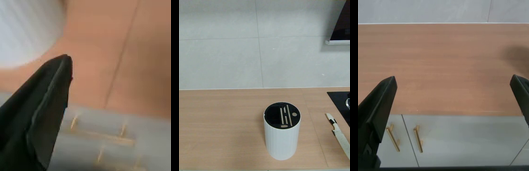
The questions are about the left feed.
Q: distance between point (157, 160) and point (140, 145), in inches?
5.0 inches
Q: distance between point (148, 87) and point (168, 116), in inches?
2.1 inches
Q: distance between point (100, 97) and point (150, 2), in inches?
7.7 inches
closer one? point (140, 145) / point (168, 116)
point (168, 116)
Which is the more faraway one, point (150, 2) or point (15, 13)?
point (150, 2)
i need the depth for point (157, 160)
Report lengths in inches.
30.0 inches
